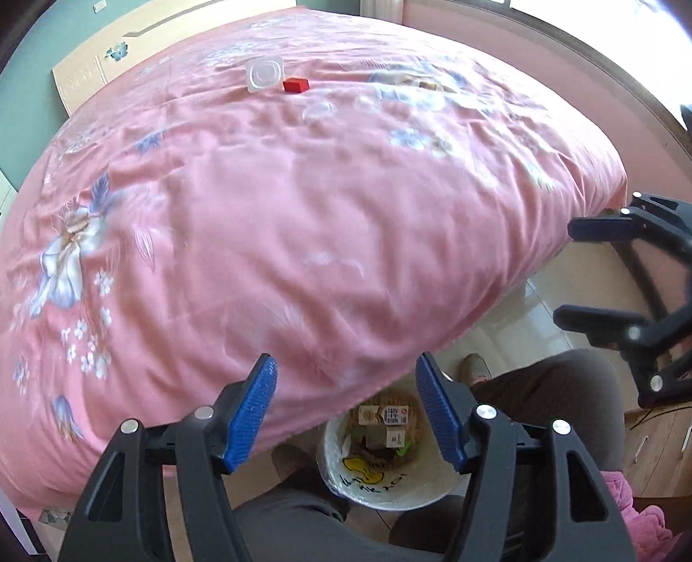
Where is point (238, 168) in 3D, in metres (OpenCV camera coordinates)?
(-0.115, -0.121, 0.261)

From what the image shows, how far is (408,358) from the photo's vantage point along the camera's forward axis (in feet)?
0.89

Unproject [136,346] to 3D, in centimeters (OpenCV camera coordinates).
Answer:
(-17.6, 5.3, 17.5)

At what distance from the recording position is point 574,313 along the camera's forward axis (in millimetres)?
102

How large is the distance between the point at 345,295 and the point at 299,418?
5.34 inches

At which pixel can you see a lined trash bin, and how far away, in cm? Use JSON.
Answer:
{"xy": [381, 485], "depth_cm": 40.4}

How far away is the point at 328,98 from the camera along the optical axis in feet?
1.08

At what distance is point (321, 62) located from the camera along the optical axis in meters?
0.41

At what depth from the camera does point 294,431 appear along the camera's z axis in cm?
25.8

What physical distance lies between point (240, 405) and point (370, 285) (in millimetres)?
145

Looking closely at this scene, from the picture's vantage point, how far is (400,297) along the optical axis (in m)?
0.22

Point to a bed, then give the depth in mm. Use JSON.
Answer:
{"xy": [278, 216], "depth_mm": 221}

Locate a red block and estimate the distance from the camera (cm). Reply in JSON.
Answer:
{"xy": [296, 85], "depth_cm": 34.9}

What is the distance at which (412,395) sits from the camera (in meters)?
0.62

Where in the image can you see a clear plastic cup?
(265,74)

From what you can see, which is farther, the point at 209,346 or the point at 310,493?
the point at 310,493

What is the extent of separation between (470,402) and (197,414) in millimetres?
91

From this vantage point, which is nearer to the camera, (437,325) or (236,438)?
(236,438)

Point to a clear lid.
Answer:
(318, 110)

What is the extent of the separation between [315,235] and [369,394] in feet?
0.63

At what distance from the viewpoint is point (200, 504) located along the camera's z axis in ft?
0.12

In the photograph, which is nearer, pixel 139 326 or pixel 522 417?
pixel 139 326
